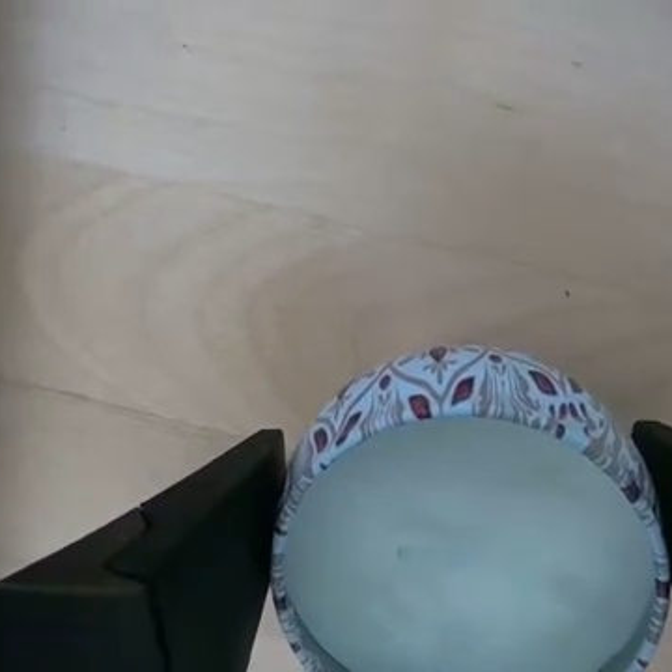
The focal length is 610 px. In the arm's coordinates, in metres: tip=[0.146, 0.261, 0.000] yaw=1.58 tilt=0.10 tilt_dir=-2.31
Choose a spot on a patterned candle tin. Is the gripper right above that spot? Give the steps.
Patterned candle tin: at (471, 514)
Spot straight below the gripper: (452, 447)
Offset right in the image ≈ 0.003 m
Offset up in the image ≈ -0.002 m
Image right, in the arm's axes = (cos(yaw), sin(yaw)) = (cos(1.58), sin(1.58)) = (-0.009, 1.000)
Image up, in the arm's axes = (-sin(yaw), cos(yaw)) = (-1.000, -0.009)
Move = offset right × image right + offset up × image up = 0.003 × (-0.009, 1.000) + (-0.002) × (-1.000, -0.009) = (0.002, 0.003) m
New position = tip + move = (0.146, 0.261) + (0.002, 0.003) = (0.148, 0.264) m
Distance to move = √(0.002² + 0.003²) = 0.004 m
Lined up (within 0.02 m)? 0.004 < 0.02, so yes
